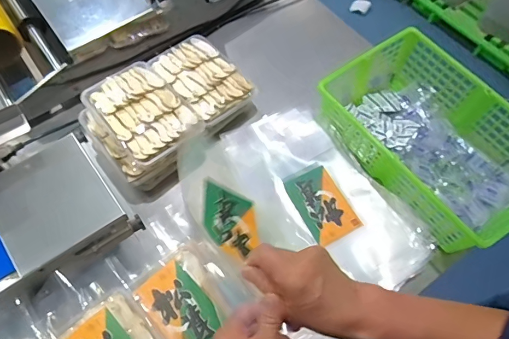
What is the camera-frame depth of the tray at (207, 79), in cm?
72.2
